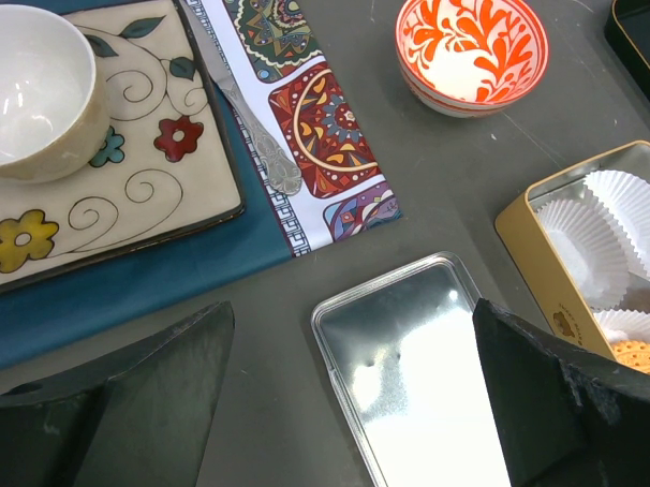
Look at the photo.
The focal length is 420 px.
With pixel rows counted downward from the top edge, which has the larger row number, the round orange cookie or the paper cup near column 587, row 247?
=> The round orange cookie.
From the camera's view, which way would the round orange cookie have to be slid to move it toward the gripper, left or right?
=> Left.
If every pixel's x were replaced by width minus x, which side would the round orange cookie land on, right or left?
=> Left.
